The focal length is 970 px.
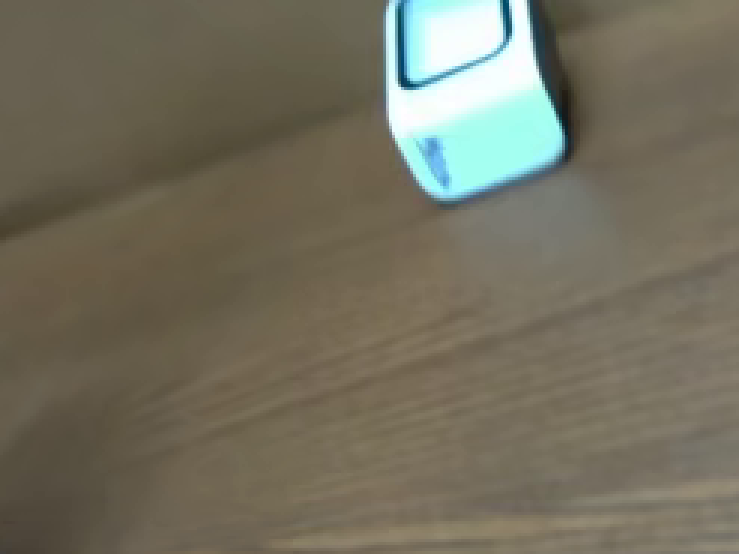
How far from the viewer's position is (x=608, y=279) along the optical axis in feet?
1.400

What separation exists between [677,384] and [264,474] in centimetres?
19.9

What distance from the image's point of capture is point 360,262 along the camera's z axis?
0.560m

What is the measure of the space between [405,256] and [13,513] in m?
0.258

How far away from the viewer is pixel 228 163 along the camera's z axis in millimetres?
786

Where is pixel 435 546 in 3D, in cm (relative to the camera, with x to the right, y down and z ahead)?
(2.6, 10.2, 37.2)

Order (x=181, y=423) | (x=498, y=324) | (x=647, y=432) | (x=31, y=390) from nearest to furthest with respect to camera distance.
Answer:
(x=647, y=432) → (x=498, y=324) → (x=181, y=423) → (x=31, y=390)

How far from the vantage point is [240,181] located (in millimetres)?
744

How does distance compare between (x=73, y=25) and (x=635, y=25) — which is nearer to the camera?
(x=635, y=25)

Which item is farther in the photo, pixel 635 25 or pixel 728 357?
pixel 635 25

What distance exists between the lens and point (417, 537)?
38.0cm

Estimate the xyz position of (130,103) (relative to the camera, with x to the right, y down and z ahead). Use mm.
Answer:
(-189, -139, 795)

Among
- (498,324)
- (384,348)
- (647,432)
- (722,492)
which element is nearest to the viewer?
(722,492)

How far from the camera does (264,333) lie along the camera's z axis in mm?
557

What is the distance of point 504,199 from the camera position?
1.722ft

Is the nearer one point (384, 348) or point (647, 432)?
point (647, 432)

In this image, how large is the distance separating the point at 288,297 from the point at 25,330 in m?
0.276

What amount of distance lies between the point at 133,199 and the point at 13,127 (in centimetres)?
12.0

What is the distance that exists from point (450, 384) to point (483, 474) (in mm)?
60

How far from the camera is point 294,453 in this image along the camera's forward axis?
0.461 meters

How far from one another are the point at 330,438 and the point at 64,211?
537mm

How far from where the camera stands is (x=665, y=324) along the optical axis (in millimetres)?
387

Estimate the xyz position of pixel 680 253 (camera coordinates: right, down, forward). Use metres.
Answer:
(0.137, -0.010, 0.415)
